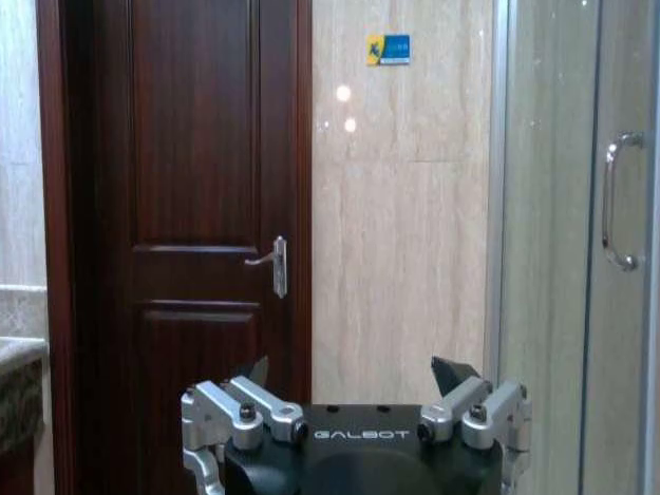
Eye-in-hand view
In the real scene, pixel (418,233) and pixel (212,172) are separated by 66 cm, point to point.
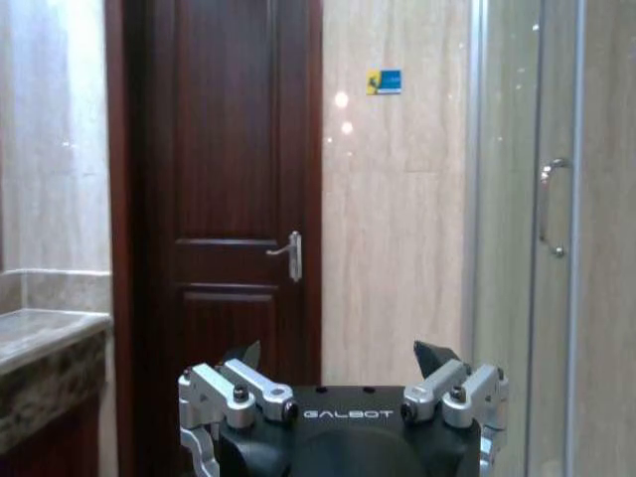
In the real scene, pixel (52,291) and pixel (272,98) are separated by 102 cm, point to point.
